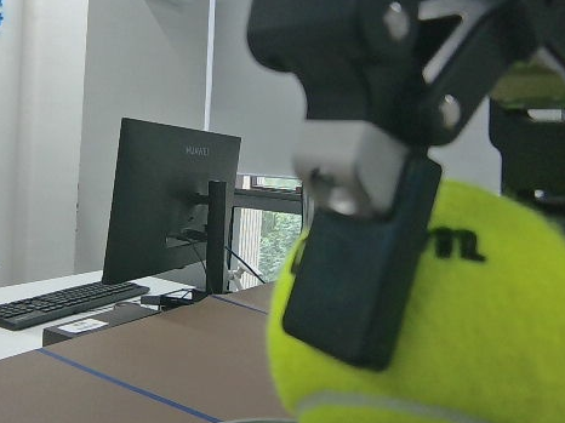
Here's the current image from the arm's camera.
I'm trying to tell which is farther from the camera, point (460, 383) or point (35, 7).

Point (35, 7).

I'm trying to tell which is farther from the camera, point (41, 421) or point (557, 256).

Point (41, 421).

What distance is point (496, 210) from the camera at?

0.109 m.

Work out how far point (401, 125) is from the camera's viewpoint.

0.100 m.

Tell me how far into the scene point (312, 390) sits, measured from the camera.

0.115 m.

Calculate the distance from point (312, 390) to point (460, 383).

0.029 m.

